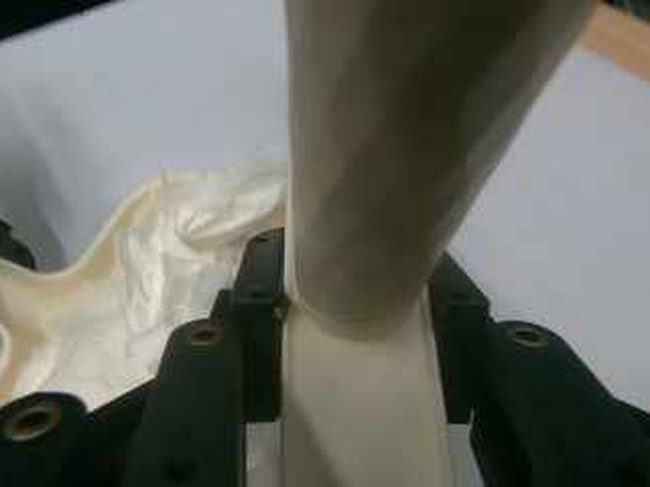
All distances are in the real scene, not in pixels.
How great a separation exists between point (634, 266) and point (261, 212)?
17.4 cm

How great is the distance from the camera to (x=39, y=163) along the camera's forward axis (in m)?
0.23

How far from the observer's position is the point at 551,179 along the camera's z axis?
24.0cm

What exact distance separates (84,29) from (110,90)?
78 mm

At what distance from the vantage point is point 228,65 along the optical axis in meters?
0.29

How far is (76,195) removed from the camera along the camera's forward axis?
223 mm

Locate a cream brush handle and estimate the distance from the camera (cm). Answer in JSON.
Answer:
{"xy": [395, 151], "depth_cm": 4.5}

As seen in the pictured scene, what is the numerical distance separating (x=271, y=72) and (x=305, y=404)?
25.3cm

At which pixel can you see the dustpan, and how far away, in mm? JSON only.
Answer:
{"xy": [100, 252], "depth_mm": 194}

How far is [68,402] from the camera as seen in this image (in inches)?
2.31

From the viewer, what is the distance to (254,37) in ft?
1.00

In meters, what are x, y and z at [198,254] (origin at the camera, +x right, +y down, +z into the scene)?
(-0.055, 0.005, 0.189)

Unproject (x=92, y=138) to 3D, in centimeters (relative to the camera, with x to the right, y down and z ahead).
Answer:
(-13.5, -6.1, 24.6)

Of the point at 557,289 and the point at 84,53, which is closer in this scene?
the point at 557,289

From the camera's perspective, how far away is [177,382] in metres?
0.06

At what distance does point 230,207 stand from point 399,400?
0.449 ft

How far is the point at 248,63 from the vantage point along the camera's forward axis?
0.942 feet

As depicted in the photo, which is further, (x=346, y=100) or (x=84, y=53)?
(x=84, y=53)
